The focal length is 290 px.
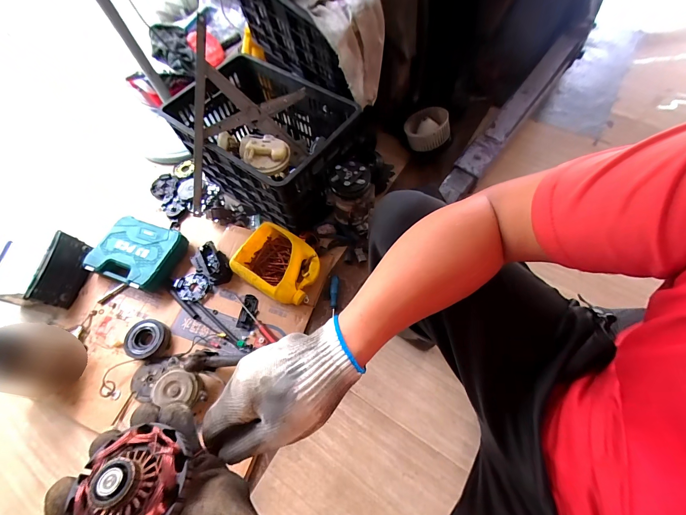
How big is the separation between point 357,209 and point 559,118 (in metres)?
1.098

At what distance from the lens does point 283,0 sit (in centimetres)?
72.0

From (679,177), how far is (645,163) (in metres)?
0.022

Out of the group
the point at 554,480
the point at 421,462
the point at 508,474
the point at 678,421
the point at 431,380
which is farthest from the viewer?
the point at 431,380

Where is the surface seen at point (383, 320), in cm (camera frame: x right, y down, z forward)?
(3.6, 5.6, 25.7)

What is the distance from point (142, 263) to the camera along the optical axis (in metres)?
0.850

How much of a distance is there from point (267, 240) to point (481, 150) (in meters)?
0.772

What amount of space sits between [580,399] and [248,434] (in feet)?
1.207

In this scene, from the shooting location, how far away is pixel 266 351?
0.850 feet

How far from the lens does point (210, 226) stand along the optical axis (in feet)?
3.180

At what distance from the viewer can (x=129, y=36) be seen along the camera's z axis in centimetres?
89.2

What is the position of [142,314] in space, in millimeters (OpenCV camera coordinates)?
(-593, 168, 860)

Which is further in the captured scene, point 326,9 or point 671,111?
point 671,111

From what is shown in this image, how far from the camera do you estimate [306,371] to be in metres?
0.232

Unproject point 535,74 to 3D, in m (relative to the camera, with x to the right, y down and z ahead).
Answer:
(0.746, -0.706, 1.127)

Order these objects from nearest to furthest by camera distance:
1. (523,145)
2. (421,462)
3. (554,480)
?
(554,480), (421,462), (523,145)

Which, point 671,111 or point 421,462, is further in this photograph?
point 671,111

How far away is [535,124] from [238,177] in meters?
1.240

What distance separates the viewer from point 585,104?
1312 millimetres

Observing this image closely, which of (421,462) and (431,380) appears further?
(431,380)

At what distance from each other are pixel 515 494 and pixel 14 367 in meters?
1.065

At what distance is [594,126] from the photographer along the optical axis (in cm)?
125.0

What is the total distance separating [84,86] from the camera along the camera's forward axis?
108.1 centimetres
